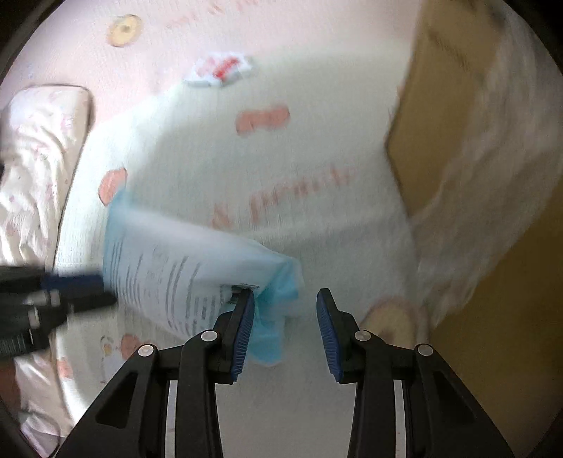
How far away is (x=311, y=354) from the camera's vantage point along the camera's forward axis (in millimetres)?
129

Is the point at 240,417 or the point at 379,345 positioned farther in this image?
the point at 240,417

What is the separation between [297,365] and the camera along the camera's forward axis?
128 mm

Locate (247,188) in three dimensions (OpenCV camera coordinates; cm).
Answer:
(-2.7, -3.8, 16.9)

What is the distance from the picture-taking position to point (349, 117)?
173 millimetres

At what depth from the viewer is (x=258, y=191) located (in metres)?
0.166

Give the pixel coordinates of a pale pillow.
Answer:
(38, 148)

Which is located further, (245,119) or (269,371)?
(245,119)

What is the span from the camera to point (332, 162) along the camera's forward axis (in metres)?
0.163

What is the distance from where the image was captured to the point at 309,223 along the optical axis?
0.502 feet

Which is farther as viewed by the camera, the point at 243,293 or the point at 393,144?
the point at 393,144

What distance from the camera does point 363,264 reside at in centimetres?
13.9

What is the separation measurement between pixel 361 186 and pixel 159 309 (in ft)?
0.555

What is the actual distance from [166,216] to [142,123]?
0.179 m

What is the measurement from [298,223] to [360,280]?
0.059m

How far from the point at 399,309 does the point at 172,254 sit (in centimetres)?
15.1

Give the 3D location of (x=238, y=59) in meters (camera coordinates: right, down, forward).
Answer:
(-0.062, -0.261, 0.236)

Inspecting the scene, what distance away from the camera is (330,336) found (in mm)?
79
